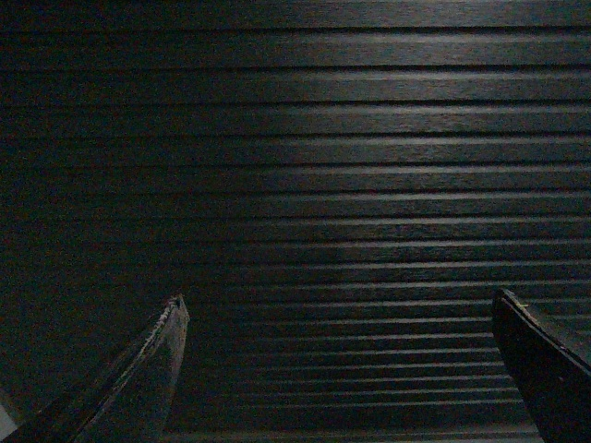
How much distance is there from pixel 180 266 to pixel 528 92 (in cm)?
29.1

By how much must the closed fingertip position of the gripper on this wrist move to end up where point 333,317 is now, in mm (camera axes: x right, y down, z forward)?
(19, 59, 250)

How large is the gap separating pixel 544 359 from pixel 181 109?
0.799 feet

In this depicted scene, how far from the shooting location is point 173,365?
0.089 m

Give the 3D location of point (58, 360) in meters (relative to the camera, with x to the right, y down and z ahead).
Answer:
(-0.236, 0.125, 0.355)

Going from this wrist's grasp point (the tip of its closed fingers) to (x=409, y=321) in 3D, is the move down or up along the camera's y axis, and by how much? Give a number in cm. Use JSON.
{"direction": "down", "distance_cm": 6.5}

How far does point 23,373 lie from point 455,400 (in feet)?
1.451

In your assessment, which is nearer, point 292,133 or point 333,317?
point 292,133

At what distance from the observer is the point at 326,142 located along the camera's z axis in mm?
265

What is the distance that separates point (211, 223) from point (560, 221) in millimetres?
279

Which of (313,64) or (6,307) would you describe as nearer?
(313,64)

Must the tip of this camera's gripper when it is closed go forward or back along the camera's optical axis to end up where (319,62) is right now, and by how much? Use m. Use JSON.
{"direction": "forward", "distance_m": 0.137}

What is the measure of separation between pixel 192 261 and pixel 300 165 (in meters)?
0.123

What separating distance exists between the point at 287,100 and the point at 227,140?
0.165 ft

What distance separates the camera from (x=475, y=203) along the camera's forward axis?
11.39 inches

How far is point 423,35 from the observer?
23.3 centimetres

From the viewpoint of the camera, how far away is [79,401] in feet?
0.214

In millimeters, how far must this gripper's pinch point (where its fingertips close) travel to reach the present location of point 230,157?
192

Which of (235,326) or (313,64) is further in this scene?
(235,326)

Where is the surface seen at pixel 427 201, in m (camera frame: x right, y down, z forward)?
(0.095, -0.022, 0.288)

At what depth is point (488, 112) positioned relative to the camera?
25.6cm

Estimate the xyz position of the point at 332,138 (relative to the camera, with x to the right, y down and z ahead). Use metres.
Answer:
(0.020, -0.065, 0.265)

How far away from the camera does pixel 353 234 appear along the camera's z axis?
0.996ft

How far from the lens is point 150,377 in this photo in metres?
0.079

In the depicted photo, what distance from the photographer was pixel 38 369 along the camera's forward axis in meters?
0.357
